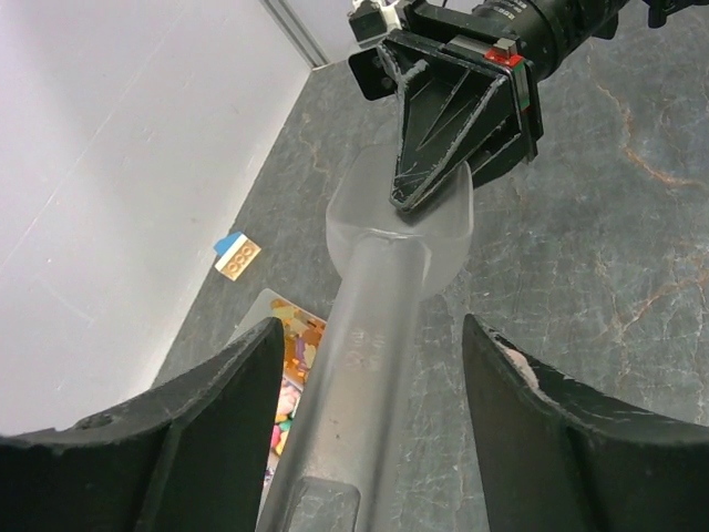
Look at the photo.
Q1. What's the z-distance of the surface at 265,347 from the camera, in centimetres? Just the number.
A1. 12.3

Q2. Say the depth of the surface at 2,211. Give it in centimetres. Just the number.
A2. 59.6

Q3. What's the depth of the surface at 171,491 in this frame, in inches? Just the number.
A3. 2.7

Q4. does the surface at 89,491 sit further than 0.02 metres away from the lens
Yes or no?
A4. Yes

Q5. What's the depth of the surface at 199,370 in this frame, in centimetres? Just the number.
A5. 10.3

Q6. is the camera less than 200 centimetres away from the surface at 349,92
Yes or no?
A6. Yes

